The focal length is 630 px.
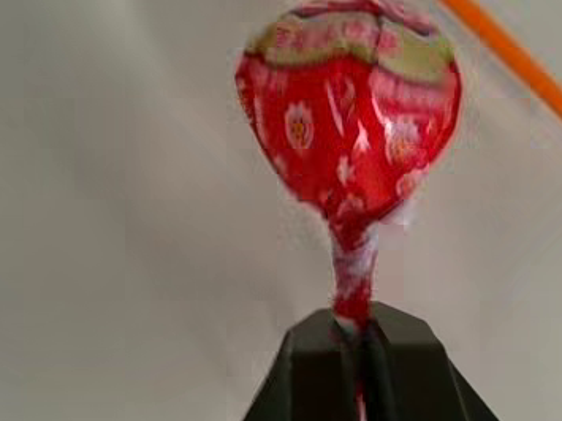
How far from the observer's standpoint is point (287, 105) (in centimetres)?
8.4

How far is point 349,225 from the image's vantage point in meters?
0.085

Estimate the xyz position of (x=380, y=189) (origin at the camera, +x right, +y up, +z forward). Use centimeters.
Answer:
(1.3, 0.3, 8.3)

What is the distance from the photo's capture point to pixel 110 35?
0.416ft

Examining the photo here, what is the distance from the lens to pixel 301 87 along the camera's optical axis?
0.272 ft

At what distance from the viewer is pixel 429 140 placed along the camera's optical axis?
3.34 inches

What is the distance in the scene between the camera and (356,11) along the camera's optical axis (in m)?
0.085

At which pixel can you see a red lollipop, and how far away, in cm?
(350, 102), 8.0 cm

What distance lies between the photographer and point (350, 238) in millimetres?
86

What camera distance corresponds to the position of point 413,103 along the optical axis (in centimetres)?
8.3

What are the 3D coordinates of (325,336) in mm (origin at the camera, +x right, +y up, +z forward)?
(6, -18, 86)
